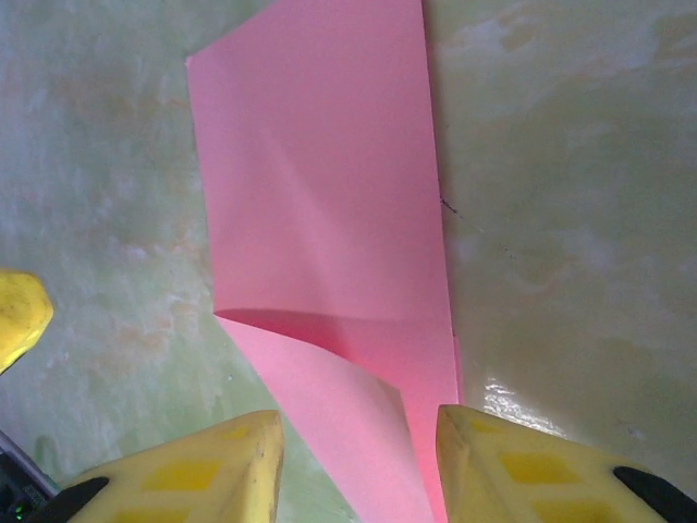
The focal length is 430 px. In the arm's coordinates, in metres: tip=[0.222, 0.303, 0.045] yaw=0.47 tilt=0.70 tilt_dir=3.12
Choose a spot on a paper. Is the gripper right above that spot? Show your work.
Paper: at (310, 98)
Going straight down, the gripper lands at: (426, 380)
Offset right in the picture ≈ -0.037 m
Offset up in the picture ≈ 0.082 m
Picture right, in the arm's axes = (cos(yaw), sin(yaw)) = (cos(0.47), sin(0.47)) = (0.892, 0.453)
Picture up, in the arm's axes = (-sin(yaw), cos(yaw)) = (-0.453, 0.892)
Move = offset right × picture right + offset up × picture up = -0.037 × (0.892, 0.453) + 0.082 × (-0.453, 0.892) = (-0.070, 0.056) m
Goal = tip + move = (0.222, 0.303) + (-0.070, 0.056) = (0.152, 0.359) m
Length of the move = √((-0.070)² + 0.056²) = 0.090 m
Lined up (within 0.02 m)? 0.090 ≥ 0.02, so no
